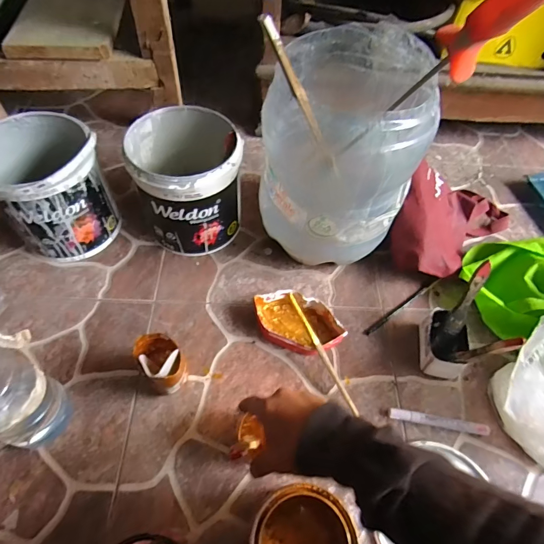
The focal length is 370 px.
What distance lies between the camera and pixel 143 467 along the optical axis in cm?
49.6

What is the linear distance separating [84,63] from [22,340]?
61.8cm

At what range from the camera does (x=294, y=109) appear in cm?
45.6

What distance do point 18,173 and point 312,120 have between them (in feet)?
1.702

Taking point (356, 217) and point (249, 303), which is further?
point (249, 303)

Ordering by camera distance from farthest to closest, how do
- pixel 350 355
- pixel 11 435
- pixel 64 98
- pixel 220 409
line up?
pixel 64 98, pixel 350 355, pixel 220 409, pixel 11 435

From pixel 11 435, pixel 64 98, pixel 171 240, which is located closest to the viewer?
pixel 11 435

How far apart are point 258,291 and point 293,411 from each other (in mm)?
339

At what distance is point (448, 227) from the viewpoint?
0.711 m

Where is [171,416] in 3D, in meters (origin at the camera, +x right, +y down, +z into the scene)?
(-0.147, 0.211, 0.532)

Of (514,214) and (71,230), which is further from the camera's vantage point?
(514,214)

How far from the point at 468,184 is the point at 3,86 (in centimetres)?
103.3

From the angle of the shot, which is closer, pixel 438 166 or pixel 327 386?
pixel 327 386

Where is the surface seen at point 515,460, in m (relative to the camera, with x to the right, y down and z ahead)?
(0.350, 0.272, 0.528)

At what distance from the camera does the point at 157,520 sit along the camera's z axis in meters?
0.463

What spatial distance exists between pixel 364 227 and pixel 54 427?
0.528 m

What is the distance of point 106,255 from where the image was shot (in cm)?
69.0

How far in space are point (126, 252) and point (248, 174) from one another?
314 mm

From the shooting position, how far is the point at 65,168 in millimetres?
536

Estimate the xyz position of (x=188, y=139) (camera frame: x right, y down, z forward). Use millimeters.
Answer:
(-155, -247, 681)

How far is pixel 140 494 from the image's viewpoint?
18.83 inches

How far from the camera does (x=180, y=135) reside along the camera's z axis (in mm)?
671

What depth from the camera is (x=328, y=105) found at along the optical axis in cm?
64.6
